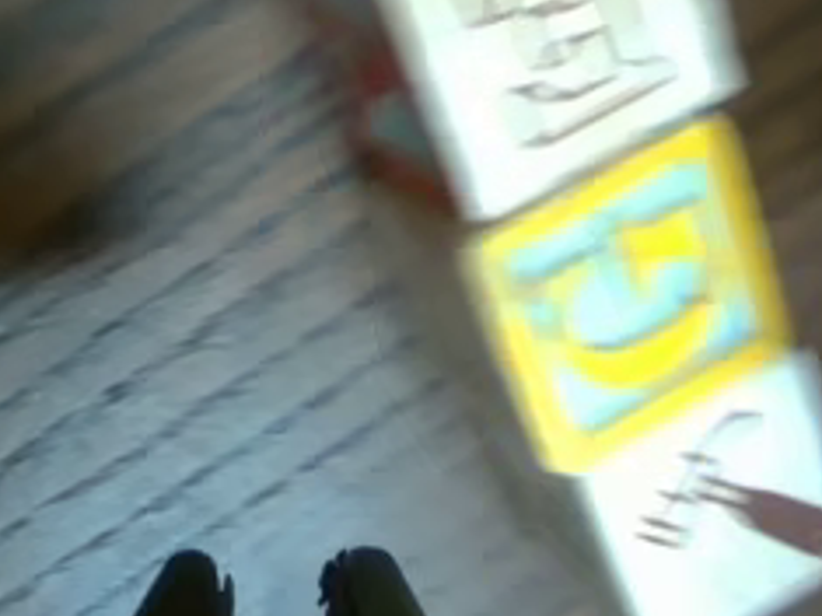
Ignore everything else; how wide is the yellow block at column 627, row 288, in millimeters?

About 31 mm.

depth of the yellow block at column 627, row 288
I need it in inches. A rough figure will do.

About 5 in.

